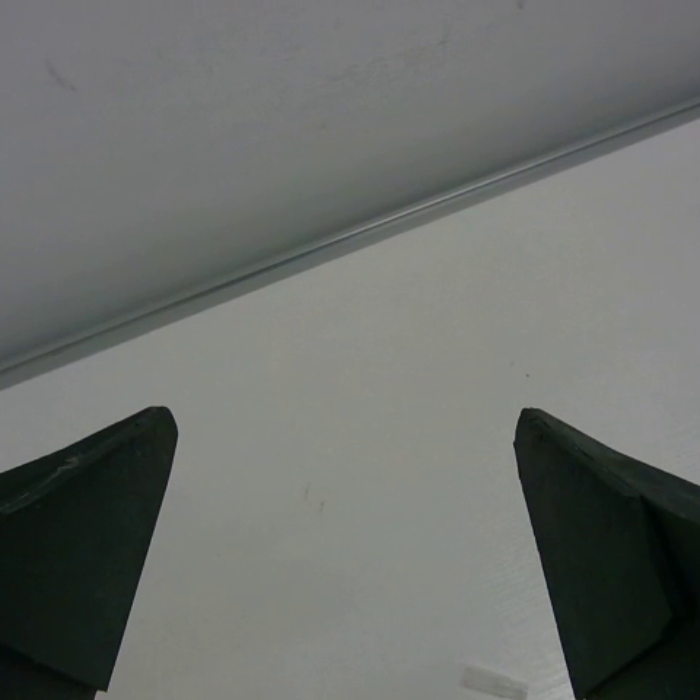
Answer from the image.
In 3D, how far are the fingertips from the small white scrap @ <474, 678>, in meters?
That's about 0.240 m.
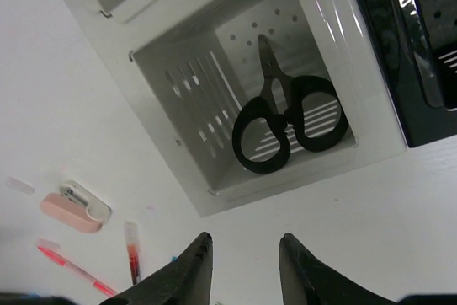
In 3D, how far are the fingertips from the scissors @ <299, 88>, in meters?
That's about 0.084 m.
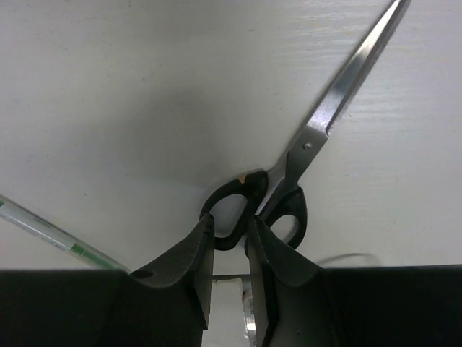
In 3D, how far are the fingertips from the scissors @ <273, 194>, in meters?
That's about 0.031 m.
